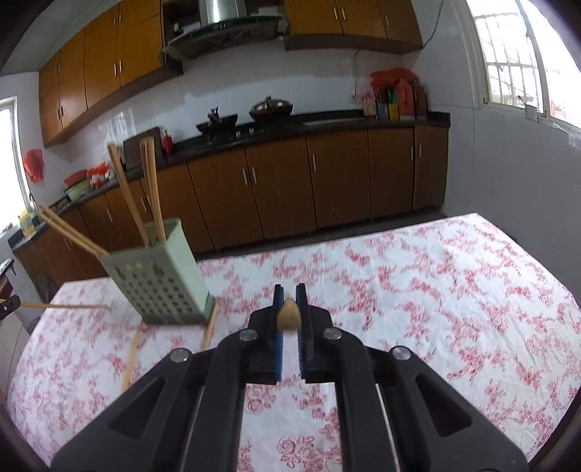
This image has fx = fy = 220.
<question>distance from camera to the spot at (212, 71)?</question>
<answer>1.378 m.</answer>
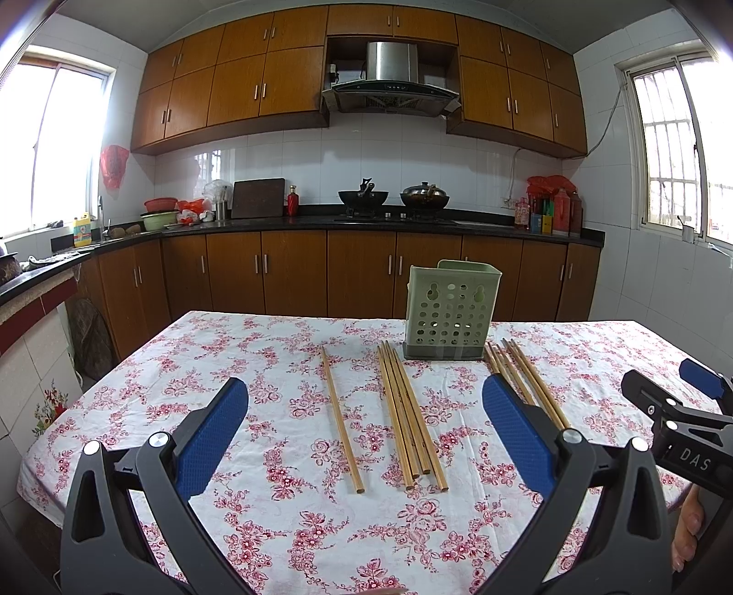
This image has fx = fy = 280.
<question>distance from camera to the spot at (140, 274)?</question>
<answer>1.281 m.</answer>
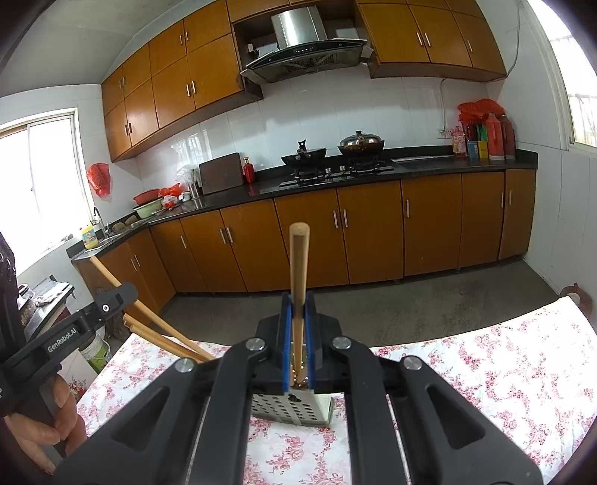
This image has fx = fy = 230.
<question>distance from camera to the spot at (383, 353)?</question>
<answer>0.353 m.</answer>
